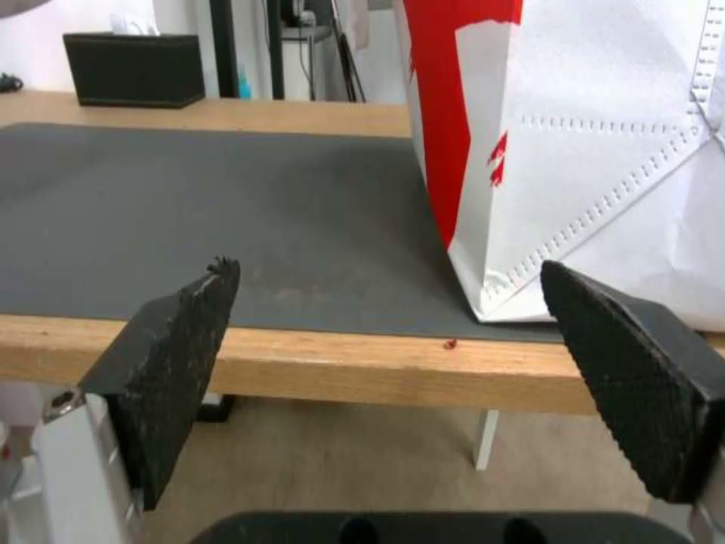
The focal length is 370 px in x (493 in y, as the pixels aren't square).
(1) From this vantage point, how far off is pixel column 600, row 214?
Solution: Close to 22.5 centimetres.
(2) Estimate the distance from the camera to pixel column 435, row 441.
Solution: The camera is 112.5 centimetres from pixel column 435, row 441.
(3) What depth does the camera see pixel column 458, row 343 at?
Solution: 25.3 centimetres or so.
